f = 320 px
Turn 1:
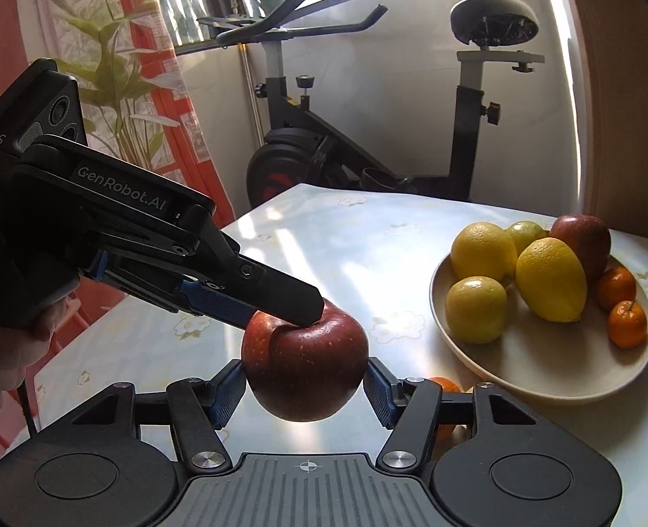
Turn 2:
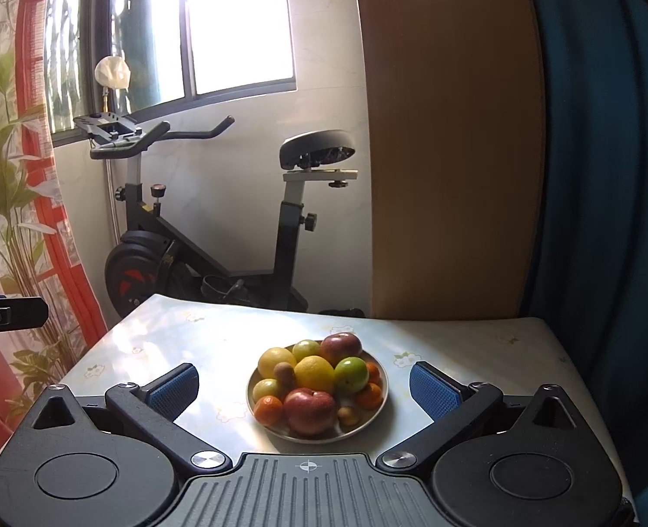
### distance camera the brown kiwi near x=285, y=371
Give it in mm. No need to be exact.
411mm

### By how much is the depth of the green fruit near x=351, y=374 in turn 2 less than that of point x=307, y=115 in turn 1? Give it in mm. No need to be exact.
515mm

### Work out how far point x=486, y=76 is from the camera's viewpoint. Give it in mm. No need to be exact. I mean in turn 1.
783mm

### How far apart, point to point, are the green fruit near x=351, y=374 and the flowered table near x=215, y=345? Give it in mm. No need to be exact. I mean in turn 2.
281mm

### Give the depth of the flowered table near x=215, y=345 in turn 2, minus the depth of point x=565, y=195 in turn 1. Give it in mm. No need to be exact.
-198mm

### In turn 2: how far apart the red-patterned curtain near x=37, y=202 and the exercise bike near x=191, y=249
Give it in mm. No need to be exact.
551mm

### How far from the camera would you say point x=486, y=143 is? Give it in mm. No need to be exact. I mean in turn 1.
907mm

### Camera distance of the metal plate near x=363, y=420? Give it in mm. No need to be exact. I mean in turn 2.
383mm

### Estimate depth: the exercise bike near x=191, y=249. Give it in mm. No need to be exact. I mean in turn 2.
1040mm

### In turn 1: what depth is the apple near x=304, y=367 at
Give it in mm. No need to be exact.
111mm

